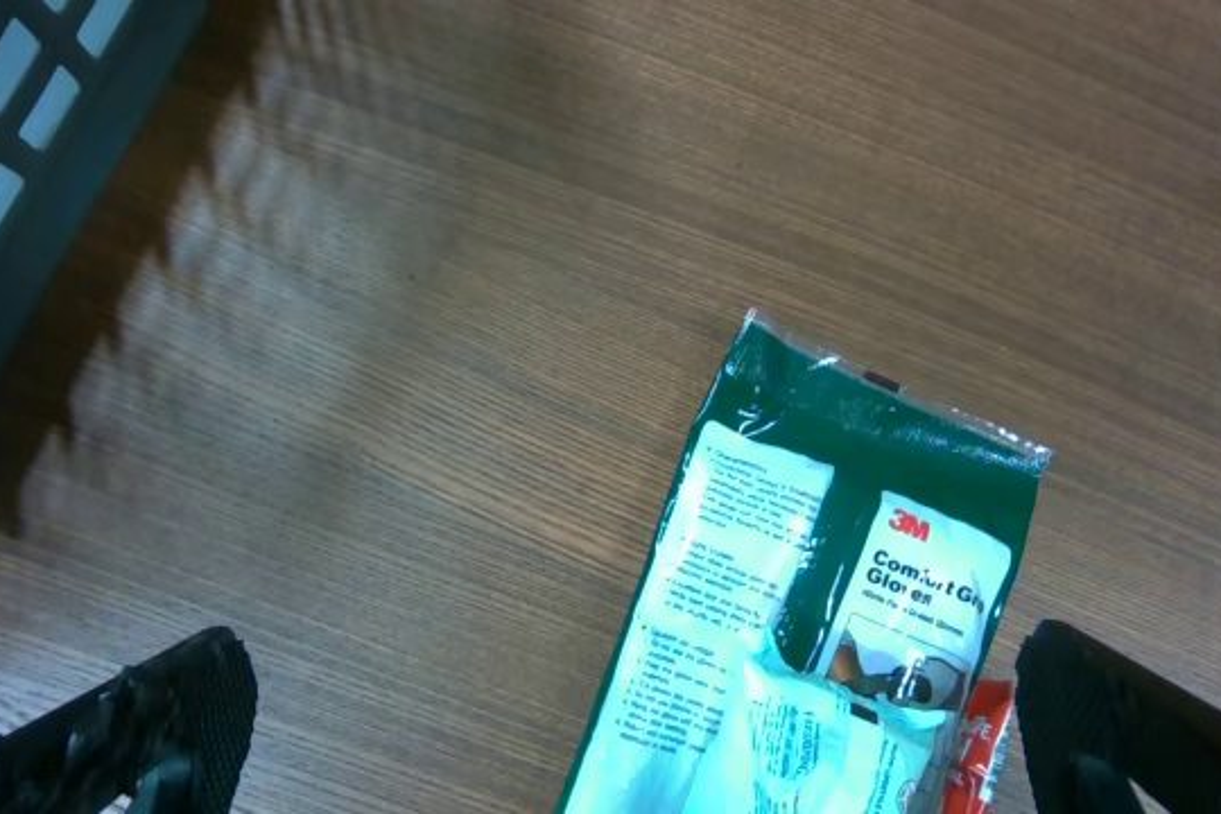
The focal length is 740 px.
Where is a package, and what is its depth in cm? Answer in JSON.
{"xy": [844, 530], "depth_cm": 26.9}
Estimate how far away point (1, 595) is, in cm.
25.5
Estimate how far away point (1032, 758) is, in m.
0.09
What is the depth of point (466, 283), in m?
0.29
